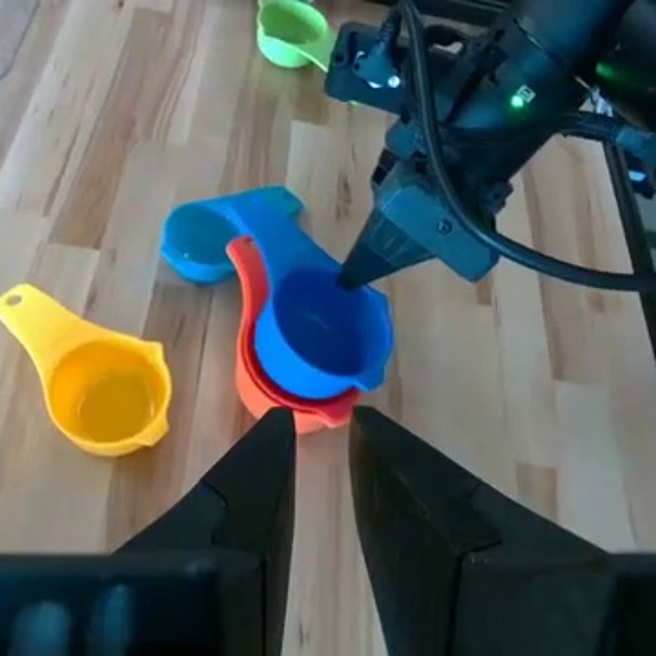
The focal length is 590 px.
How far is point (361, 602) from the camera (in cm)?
35.6
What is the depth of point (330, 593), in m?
0.355
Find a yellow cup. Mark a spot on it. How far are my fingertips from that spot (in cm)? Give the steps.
Where the fingertips would meet: pixel (328, 436), depth ~ 11.0 cm
Yellow cup: pixel (106, 379), depth ~ 38.9 cm
Forward = object depth - fingertip depth = 38.9 - 11.0 = 27.9 cm
Right of the fingertips ~ -12.0 cm
Down from the fingertips ~ 1.2 cm
Straight-line distance = sqrt(forward**2 + right**2 + down**2) = sqrt(27.9**2 + (-12.0)**2 + 1.2**2) = 30.4 cm
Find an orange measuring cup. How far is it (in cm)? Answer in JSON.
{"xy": [319, 416], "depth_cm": 34.9}
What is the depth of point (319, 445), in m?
0.398
